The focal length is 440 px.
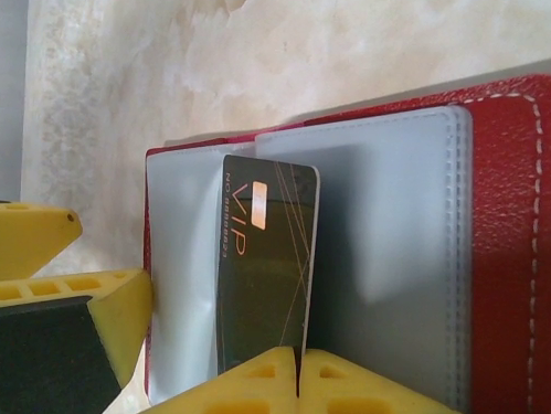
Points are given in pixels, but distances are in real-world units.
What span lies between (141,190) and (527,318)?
18.0cm

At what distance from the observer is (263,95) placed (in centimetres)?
13.1

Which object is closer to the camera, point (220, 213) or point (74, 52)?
point (220, 213)

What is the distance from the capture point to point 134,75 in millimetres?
226

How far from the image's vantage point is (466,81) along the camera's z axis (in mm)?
78

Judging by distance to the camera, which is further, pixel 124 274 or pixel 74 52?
pixel 74 52

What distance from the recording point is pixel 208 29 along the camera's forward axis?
0.531ft

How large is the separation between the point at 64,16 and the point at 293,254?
1.219ft

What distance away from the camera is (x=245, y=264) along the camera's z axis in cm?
11.2

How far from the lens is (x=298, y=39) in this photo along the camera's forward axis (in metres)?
0.12

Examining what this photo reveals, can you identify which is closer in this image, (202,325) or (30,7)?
(202,325)

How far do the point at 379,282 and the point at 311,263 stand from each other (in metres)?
0.01

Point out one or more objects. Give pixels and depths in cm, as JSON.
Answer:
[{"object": "black card", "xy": [269, 259], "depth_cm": 10.4}]

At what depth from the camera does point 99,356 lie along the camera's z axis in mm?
137

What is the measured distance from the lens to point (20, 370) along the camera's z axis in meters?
0.12

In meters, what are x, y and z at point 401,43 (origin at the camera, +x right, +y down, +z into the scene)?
(0.027, -0.035, 0.091)

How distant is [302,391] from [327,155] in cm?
5.1

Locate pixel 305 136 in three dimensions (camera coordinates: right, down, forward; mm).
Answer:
(7, -17, 105)
